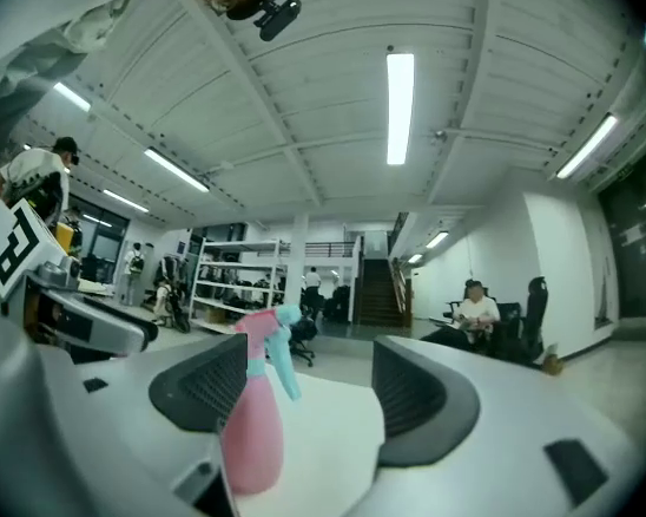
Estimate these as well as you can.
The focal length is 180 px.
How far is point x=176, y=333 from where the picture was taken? ~234.0 centimetres.
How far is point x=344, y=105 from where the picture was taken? ~146.7 centimetres.
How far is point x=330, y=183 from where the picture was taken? ~279.4 centimetres.
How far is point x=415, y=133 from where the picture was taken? ~173.6 centimetres.
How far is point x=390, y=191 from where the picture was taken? ~289.7 centimetres.
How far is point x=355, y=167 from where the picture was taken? ~238.8 centimetres.
